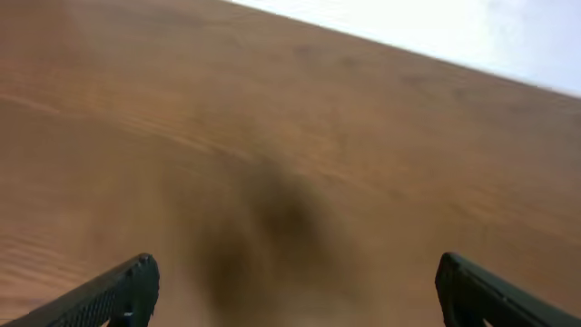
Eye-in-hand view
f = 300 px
### Estimate the true distance between the surface at (556, 228) and the surface at (360, 183).
About 27.1 centimeters

### From the camera's point of view, is the surface at (433, 113) or the surface at (556, 228) farther away?
The surface at (433, 113)

### Which one is farther, camera-wise: the surface at (82, 189) or the surface at (510, 91)?
The surface at (510, 91)

### depth from camera for the surface at (403, 229)
About 34.2 centimeters

### Compute the depth of the surface at (360, 183) in camera coordinates.
About 36.8 centimeters

### Estimate the camera's range to the surface at (525, 152).
About 46.1 centimeters

